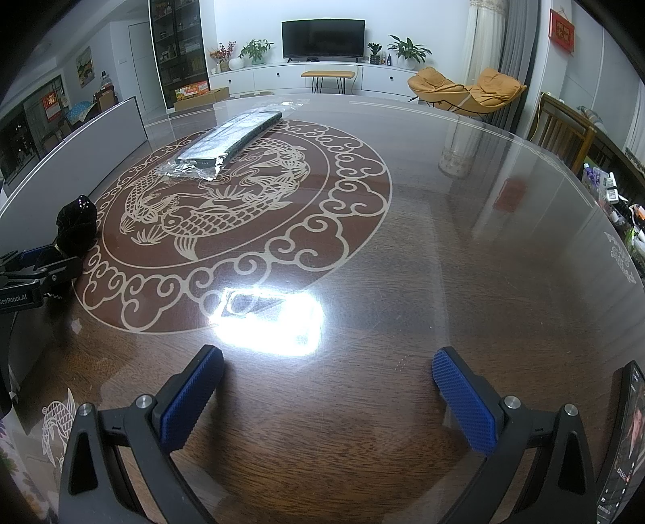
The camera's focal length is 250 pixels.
The camera sees the point at 435,242 at a depth of 17.5 cm.
Measured from the camera, the point at 296,101 is 41.1 cm away.
Looking through the camera, the point at 155,194 is about 22.1 cm away.
Seen from the camera, the point at 203,203 lies at a depth of 20.4 cm.
